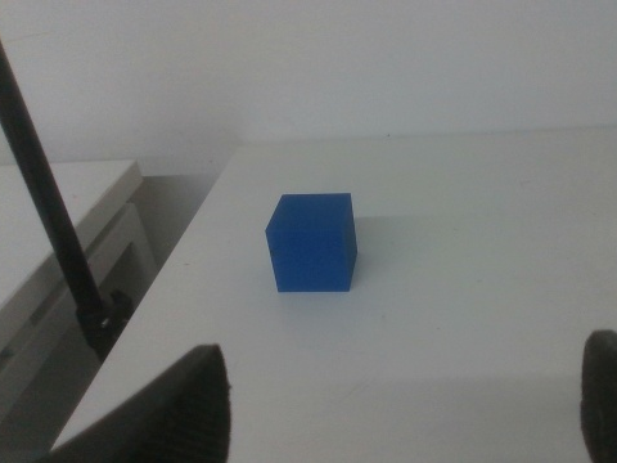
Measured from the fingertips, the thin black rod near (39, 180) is 39.1 centimetres away.
